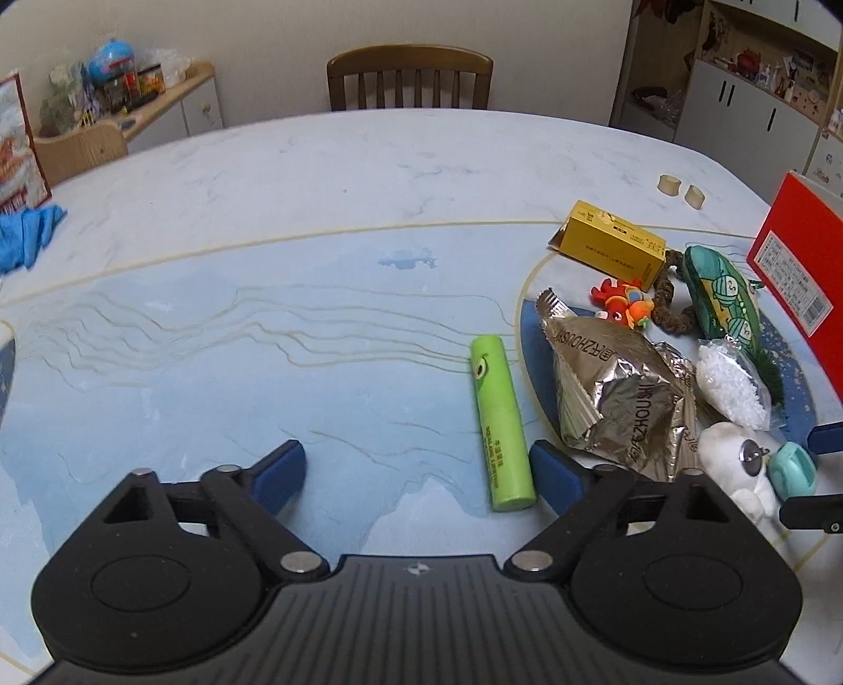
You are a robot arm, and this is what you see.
Judging by the image, how wide do you think the green tube is? A rough figure will do.
Answer:
17 mm
From the camera, how far is the foil pouch?
(A) 81 mm (B) 49 mm (C) 133 mm
Answer:
(C)
